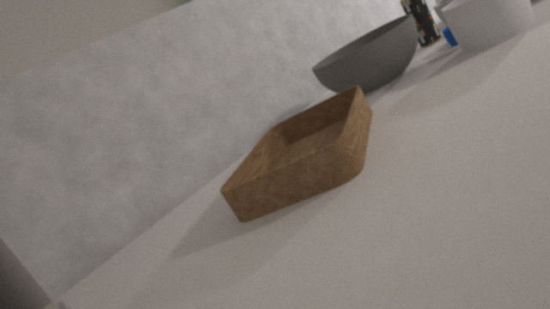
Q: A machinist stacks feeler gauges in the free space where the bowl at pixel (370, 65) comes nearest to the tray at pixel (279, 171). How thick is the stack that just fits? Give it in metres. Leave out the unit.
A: 0.08
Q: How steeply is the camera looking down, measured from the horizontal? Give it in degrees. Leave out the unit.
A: 13
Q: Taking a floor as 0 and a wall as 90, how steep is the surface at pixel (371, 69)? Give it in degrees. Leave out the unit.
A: 65
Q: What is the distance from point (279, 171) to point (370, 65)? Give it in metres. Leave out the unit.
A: 0.41
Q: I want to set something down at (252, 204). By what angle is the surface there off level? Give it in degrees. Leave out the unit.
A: 90
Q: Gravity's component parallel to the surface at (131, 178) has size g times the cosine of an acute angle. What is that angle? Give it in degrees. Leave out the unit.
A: 0
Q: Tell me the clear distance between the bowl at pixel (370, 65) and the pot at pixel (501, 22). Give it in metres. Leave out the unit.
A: 0.07
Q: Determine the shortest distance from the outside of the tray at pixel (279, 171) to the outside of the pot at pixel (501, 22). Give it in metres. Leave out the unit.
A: 0.21
